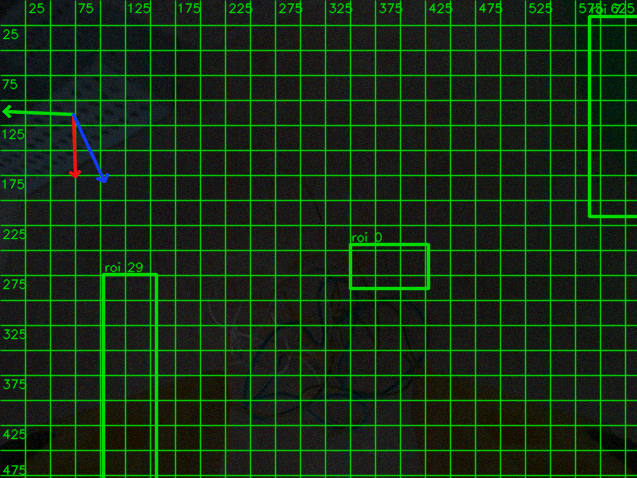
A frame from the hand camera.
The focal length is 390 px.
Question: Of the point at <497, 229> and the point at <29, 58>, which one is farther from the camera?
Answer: The more distant is the point at <29, 58>.

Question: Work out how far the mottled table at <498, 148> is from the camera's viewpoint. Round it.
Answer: The depth is 22 cm.

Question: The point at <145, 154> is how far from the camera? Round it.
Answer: Approximately 39 cm.

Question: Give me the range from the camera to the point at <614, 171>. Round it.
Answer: The camera is 19 cm from the point at <614, 171>.

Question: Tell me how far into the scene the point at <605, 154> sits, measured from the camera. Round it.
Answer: The point at <605, 154> sits about 19 cm away.

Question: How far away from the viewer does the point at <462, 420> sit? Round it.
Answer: 7 cm or so.

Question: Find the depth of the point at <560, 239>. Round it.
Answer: About 19 cm from the camera.

